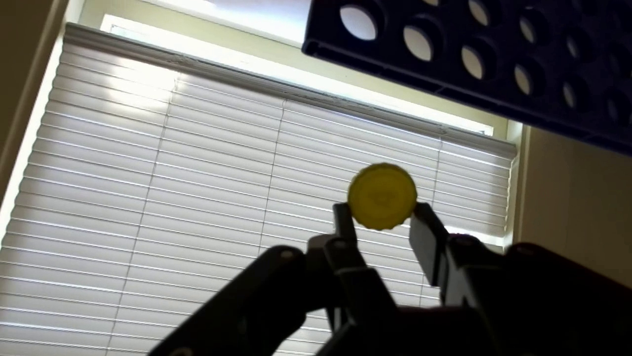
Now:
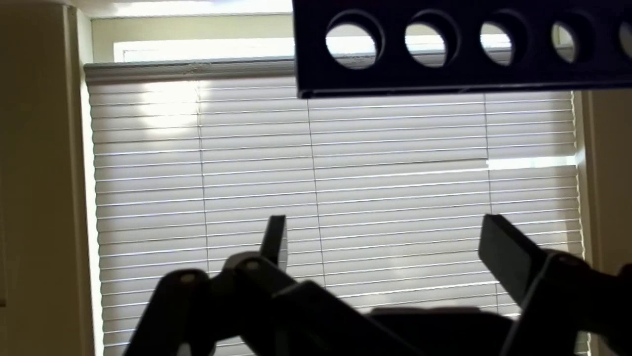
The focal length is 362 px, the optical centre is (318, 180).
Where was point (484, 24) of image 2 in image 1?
[466, 43]
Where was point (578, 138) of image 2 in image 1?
[509, 223]
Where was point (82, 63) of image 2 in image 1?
[66, 20]
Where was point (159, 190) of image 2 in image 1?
[103, 165]
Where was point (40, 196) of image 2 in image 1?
out of view
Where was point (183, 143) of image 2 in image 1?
[145, 126]
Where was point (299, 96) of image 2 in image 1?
[304, 47]
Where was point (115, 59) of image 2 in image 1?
[101, 29]
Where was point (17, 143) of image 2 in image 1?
out of view
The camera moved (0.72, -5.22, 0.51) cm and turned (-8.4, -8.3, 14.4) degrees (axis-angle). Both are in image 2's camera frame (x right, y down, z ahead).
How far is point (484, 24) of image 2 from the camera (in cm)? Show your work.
Match in image 1: (466, 43)
Lens distortion: small
Corrected for the turn = (466, 43) rotated by (8.4, 8.3, -14.4) degrees = (493, -80)
Disparity in y = -80 - 24 = -104 px
Pixels from centre = -80 - 180 = -260 px
Depth = (focal length · move down - pixels from centre · move ahead) / disparity = (362 · (-5.22) - (-260) · 0.51) / (-104) = (-1889.64 - (-132.6)) / (-104) = -1757.04 / (-104) = 16.9 cm
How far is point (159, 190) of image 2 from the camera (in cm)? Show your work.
Match in image 1: (103, 165)
Lens distortion: small
Corrected for the turn = (103, 165) rotated by (8.4, 8.3, -14.4) degrees = (164, 159)
Disparity in y = 159 - 190 = -31 px
Pixels from centre = 159 - 180 = -21 px
Depth = (focal length · move down - pixels from centre · move ahead) / disparity = (362 · (-5.22) - (-21) · 0.51) / (-31) = (-1889.64 - (-10.71)) / (-31) = -1878.93 / (-31) = 60.6 cm
